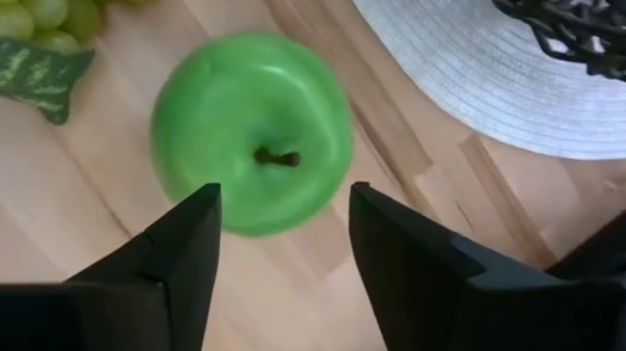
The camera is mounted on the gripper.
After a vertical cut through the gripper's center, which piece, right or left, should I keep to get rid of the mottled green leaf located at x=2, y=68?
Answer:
right
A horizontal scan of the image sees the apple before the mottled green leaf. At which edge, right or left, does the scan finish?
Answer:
left
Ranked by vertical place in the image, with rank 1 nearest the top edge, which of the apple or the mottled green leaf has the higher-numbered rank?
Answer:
the apple
